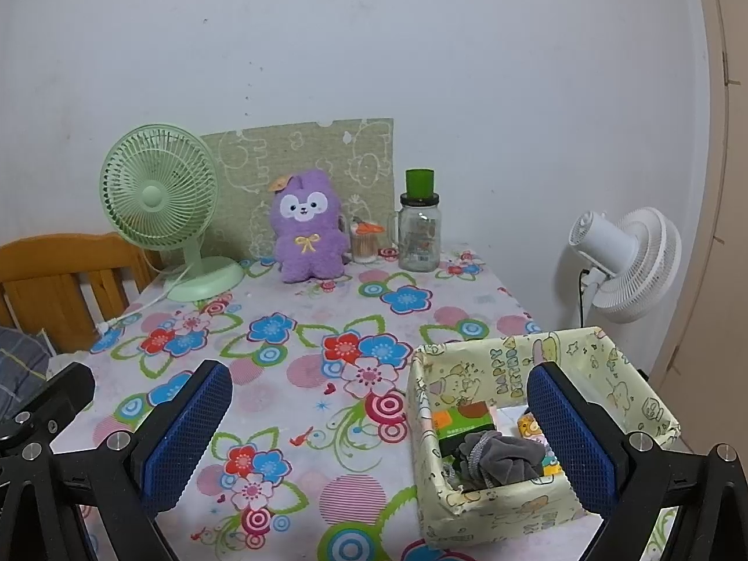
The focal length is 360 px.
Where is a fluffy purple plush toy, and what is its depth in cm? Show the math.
Location: (307, 227)
Opposite edges: (273, 229), (341, 221)
Apparent size = √((341 − 273)² + (229 − 221)²) = 68 px
Physical size ≈ 12.9 cm
Distance = focal length × physical size ÷ apparent size = 360 × 12.9 ÷ 68 = 68.3 cm
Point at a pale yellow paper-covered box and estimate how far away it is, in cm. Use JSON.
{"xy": [503, 515], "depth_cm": 17.1}
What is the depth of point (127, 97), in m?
0.586
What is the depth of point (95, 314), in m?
0.754
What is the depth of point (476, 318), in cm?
51.4
